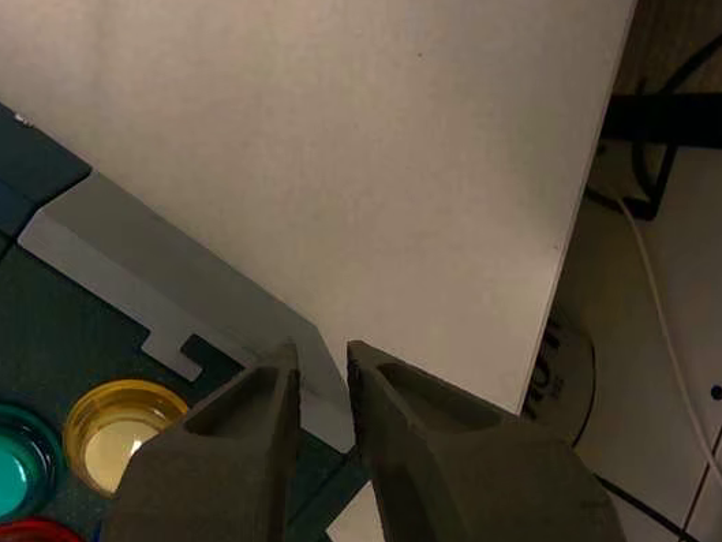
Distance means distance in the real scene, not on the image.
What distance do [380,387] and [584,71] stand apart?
18.5 cm

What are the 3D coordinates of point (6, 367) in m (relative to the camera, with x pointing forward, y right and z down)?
(0.131, -0.084, 0.023)

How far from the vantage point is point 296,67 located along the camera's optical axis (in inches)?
8.22

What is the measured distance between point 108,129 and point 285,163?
64 mm

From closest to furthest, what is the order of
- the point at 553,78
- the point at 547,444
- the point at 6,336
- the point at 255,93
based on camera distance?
the point at 547,444
the point at 6,336
the point at 255,93
the point at 553,78

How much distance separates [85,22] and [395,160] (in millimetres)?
120

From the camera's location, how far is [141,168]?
203 millimetres

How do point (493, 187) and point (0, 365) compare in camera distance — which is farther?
point (493, 187)

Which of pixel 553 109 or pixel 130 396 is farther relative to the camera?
pixel 553 109

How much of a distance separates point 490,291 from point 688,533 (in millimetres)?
288

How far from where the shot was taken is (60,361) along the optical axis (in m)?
0.134

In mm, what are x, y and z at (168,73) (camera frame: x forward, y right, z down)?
(197, -67, -69)

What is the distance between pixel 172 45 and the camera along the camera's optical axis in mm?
195

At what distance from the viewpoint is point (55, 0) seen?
181 mm

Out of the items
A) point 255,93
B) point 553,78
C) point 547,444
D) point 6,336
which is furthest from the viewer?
point 553,78

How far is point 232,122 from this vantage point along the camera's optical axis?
0.682ft

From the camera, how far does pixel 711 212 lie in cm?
43.1

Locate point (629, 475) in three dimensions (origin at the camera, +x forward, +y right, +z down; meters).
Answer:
(0.470, 0.198, 0.153)

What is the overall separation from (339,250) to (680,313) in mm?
316

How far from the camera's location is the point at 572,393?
536 millimetres

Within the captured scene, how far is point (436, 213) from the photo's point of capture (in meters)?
0.240

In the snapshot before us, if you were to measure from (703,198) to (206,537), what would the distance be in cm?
45.4
